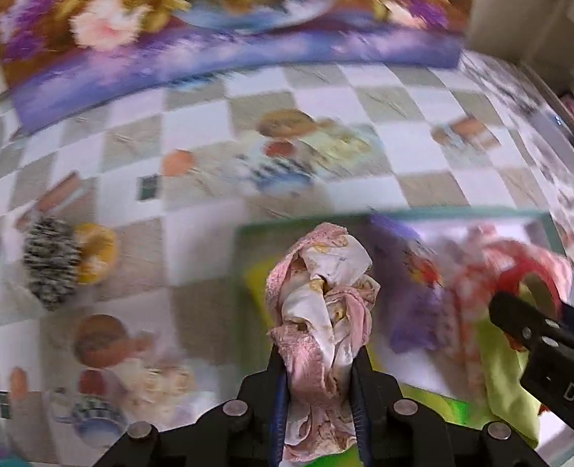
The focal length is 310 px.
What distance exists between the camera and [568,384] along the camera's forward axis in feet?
0.195

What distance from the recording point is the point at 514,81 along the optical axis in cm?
38.4

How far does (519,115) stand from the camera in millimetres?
338

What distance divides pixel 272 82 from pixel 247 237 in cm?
19.7

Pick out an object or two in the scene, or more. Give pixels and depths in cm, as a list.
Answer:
- leopard-print scrunchie (52, 261): 17.9 cm

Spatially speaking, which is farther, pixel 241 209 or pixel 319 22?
pixel 319 22

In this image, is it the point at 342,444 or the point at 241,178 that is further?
the point at 241,178

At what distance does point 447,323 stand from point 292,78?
287 mm

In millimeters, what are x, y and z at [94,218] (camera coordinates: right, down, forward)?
(-169, -18, 237)

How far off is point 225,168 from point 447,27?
1.124ft

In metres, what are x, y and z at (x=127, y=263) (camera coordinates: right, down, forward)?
(-0.125, 0.020, 0.221)

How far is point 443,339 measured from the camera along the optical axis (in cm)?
19.4

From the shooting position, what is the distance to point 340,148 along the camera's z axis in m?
0.273

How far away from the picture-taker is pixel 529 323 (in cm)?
10.6

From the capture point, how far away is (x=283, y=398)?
0.282 ft

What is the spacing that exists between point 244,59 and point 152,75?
0.104 m

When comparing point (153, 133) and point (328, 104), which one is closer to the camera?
point (153, 133)

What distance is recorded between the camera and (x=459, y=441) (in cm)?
5.8
